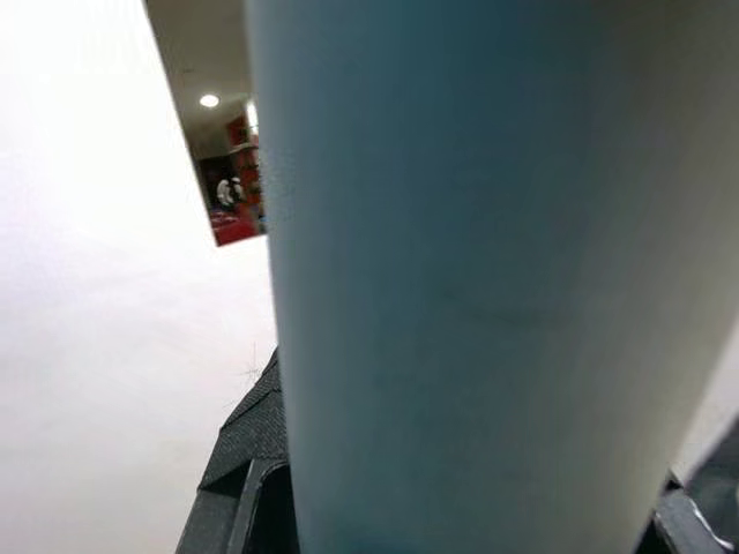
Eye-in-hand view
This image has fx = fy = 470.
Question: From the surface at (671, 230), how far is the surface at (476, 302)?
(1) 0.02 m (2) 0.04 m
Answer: 1

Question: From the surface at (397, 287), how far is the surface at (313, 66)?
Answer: 0.02 m

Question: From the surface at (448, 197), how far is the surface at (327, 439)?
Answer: 0.03 m

